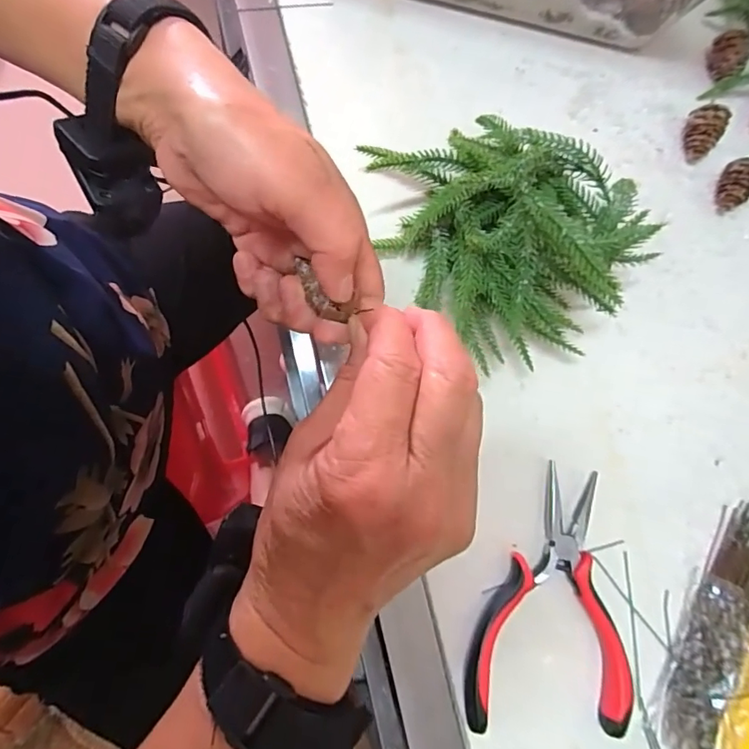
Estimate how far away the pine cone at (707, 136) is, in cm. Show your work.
Edge pixels: (718, 103), (688, 163)
Real span across the view ≈ 4.4 cm
Apparent span = √((718 − 688)² + (163 − 103)²) = 67 px
Focal length ≈ 500 px
Distance = focal length × real span ÷ apparent span = 500 × 4.4 ÷ 67 = 32.8 cm
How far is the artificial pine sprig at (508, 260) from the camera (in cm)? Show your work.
Edge pixels: (380, 254), (656, 254)
Real span across the view ≈ 15.6 cm
Apparent span = 656 − 380 = 276 px
Distance = focal length × real span ÷ apparent span = 500 × 15.6 ÷ 276 = 28.3 cm
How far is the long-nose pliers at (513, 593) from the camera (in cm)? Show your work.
Edge pixels: (594, 472), (474, 732)
Real span across the view ≈ 15.7 cm
Apparent span = √((594 − 474)² + (732 − 472)²) = 286 px
Distance = focal length × real span ÷ apparent span = 500 × 15.7 ÷ 286 = 27.4 cm
